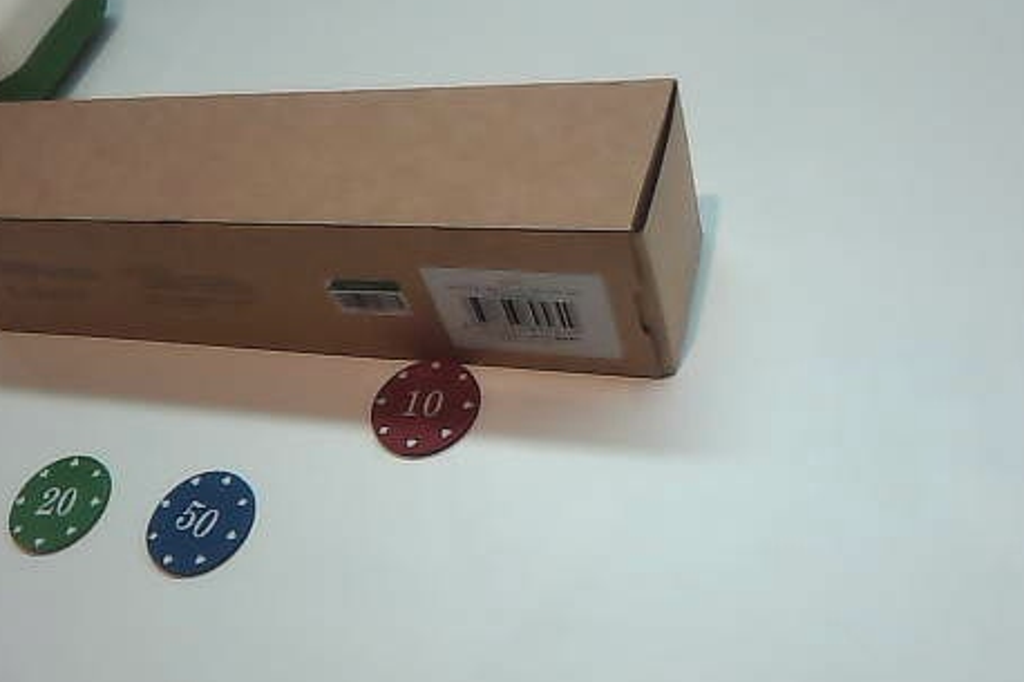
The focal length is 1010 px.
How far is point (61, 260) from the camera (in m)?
0.375
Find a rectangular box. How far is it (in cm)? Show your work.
Position in the image: (287, 193)
Opposite edges: (293, 94), (302, 351)
Size in pixels = √((302 − 293)² + (351 − 94)²) = 257 px
True size ≈ 9.1 cm
Distance = focal length × true size ÷ size in pixels = 1010 × 9.1 ÷ 257 = 35.8 cm
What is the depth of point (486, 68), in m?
0.450
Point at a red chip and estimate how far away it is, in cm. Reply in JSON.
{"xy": [423, 410], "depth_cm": 34.7}
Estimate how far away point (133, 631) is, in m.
0.328
